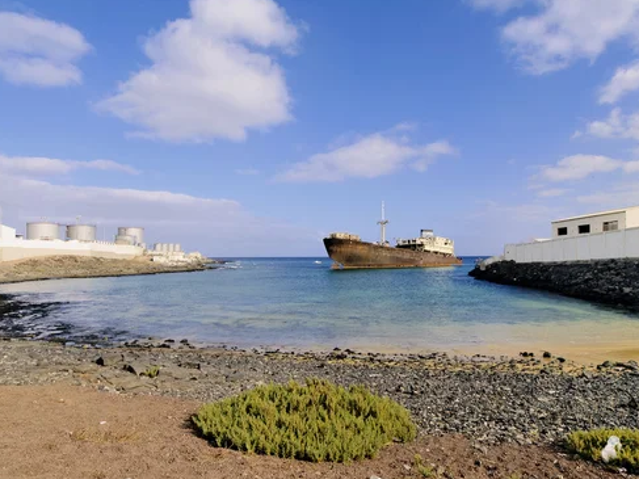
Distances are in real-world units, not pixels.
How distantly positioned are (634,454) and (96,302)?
36.2 meters

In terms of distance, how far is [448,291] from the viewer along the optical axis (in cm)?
4188

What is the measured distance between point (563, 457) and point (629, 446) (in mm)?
857

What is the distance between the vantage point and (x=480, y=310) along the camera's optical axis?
28.4 m

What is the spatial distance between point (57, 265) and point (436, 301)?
67572 mm

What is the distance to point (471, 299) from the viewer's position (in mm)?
34605

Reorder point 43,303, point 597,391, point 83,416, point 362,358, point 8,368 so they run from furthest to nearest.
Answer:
point 43,303
point 362,358
point 8,368
point 597,391
point 83,416

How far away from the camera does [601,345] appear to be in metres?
16.9

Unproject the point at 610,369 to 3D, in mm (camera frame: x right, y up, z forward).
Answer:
(8709, -3896, 12537)

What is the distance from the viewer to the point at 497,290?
42519 mm

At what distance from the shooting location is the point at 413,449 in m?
6.26

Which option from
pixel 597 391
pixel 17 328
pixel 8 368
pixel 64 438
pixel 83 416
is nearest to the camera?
pixel 64 438

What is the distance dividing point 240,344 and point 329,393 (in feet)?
39.1

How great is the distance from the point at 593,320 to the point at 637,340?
5.86 meters

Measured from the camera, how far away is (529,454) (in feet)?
19.8

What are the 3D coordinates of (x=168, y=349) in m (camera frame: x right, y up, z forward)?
(-5.78, -4.27, 16.73)

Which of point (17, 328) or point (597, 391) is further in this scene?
point (17, 328)

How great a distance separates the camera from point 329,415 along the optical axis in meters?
6.82

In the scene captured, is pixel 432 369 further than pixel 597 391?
Yes

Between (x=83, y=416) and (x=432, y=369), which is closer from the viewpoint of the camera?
(x=83, y=416)

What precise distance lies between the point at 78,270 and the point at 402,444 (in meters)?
79.7

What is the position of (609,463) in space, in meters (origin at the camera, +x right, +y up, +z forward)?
(3.84, -2.97, 5.55)

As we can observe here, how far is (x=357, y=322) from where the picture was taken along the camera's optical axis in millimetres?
24207
